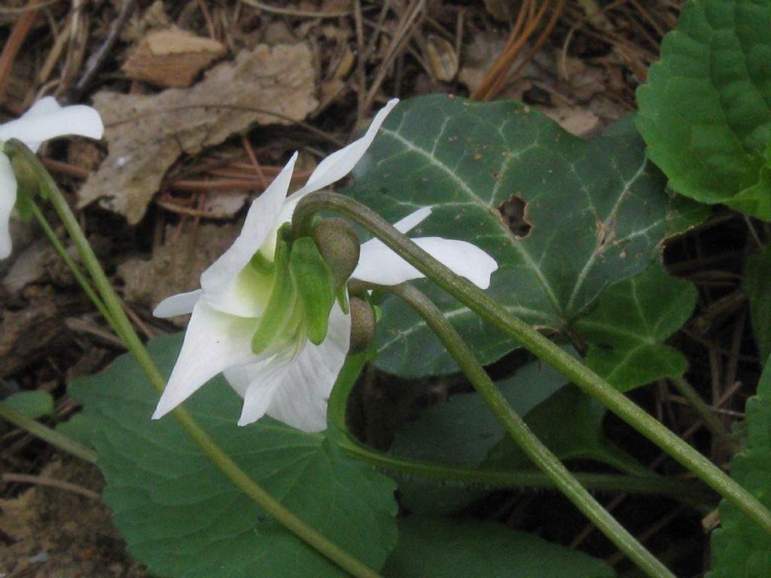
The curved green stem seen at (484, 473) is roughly 2 millimetres across.
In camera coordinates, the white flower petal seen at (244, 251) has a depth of 101 millimetres.
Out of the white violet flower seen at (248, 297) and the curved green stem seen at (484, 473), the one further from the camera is the curved green stem.
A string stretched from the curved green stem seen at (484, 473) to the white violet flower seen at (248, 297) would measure 42 millimetres.
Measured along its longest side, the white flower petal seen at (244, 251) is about 14 millimetres.
